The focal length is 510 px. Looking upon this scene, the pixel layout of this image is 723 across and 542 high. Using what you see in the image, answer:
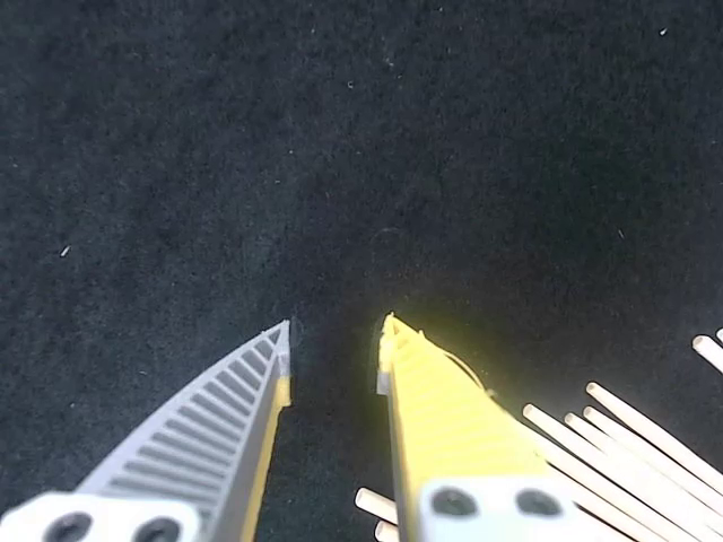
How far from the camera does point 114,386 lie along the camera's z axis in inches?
5.84

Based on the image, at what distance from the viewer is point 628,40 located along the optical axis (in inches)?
6.20

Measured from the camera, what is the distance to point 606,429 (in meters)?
0.162

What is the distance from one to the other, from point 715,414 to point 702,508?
32 mm

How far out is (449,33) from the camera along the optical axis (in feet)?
0.501

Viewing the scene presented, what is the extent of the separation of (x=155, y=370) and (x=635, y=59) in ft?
0.564

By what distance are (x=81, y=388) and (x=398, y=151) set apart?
11.4 cm

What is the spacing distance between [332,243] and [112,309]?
0.066m

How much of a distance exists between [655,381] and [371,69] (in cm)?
13.1

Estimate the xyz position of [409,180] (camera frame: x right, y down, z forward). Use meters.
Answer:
(0.018, -0.025, 0.153)

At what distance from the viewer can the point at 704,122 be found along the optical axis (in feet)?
0.528

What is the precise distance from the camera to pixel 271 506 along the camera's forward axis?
0.154 metres

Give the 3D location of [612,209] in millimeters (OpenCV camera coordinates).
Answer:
(81, -17, 159)

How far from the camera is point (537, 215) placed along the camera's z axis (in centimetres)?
15.7

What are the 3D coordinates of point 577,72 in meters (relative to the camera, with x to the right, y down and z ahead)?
(0.069, -0.058, 0.157)

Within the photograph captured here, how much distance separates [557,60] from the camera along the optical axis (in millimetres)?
156

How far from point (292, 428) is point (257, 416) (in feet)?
0.181

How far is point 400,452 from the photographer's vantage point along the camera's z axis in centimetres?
9.3
